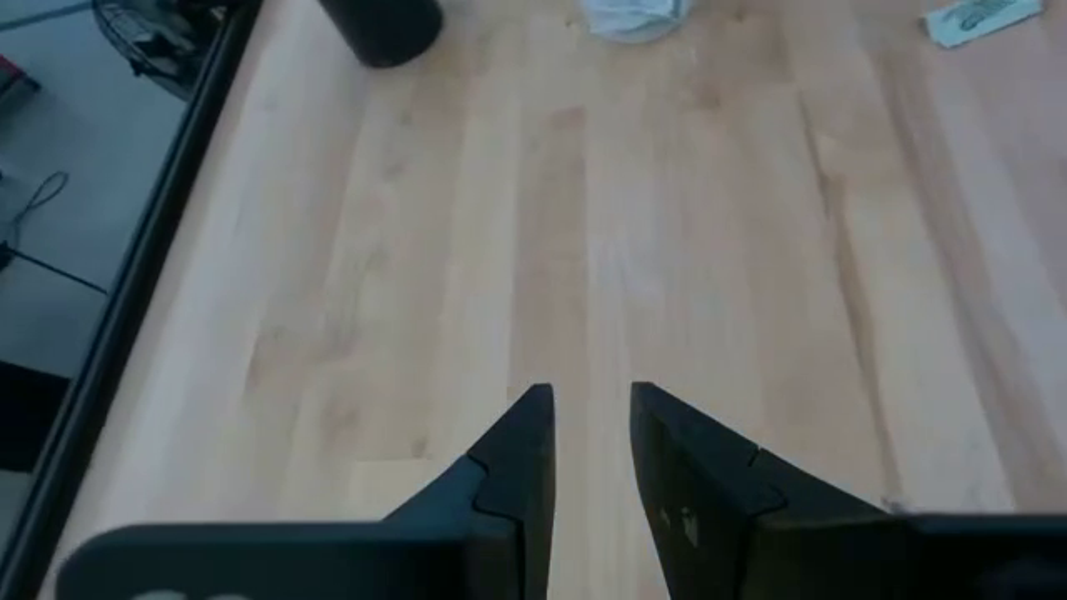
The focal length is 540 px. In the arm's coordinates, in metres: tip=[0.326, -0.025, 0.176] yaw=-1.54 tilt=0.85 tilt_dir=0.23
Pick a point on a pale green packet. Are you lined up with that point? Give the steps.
Pale green packet: at (957, 30)
Going straight down, the gripper lands at: (639, 512)
Gap right in the image: about 0.224 m
Gap up in the image: about 0.279 m
Image right, in the arm's axes = (cos(yaw), sin(yaw)) = (cos(-1.54), sin(-1.54)) = (0.031, -1.000)
Image up, in the arm's axes = (-sin(yaw), cos(yaw)) = (1.000, 0.031)
Move = gap right * image right + gap up * image up = 0.224 * (0.031, -1.000) + 0.279 * (1.000, 0.031) = (0.286, -0.215) m
Goal = tip + move = (0.326, -0.025) + (0.286, -0.215) = (0.612, -0.240) m
Distance to move = sqrt(0.286^2 + (-0.215)^2) = 0.358 m
Lined up (within 0.02 m)? 0.358 >= 0.02, so no
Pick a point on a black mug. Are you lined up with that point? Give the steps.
Black mug: at (390, 27)
Going straight down, the gripper lands at: (639, 512)
Gap right in the image: about -0.168 m
Gap up in the image: about 0.371 m
Image right, in the arm's axes = (cos(yaw), sin(yaw)) = (cos(-1.54), sin(-1.54)) = (0.031, -1.000)
Image up, in the arm's axes = (-sin(yaw), cos(yaw)) = (1.000, 0.031)
Move = gap right * image right + gap up * image up = -0.168 * (0.031, -1.000) + 0.371 * (1.000, 0.031) = (0.366, 0.180) m
Goal = tip + move = (0.326, -0.025) + (0.366, 0.180) = (0.692, 0.155) m
Distance to move = sqrt(0.366^2 + 0.180^2) = 0.408 m
Lined up (within 0.02 m)? 0.408 >= 0.02, so no
